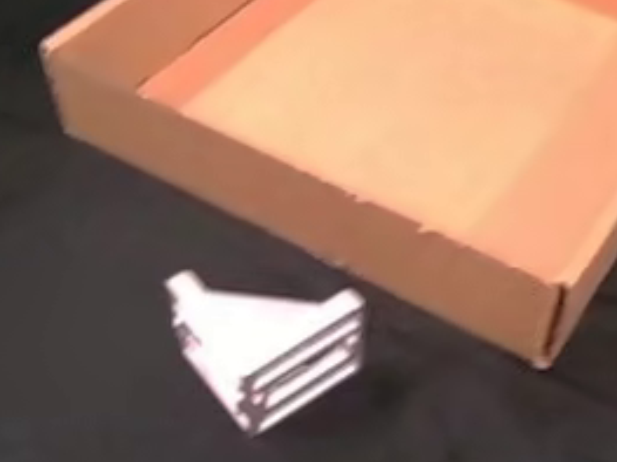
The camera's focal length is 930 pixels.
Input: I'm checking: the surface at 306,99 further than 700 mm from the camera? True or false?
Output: False
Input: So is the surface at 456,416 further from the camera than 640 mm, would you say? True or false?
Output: False
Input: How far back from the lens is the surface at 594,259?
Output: 269 mm, roughly.
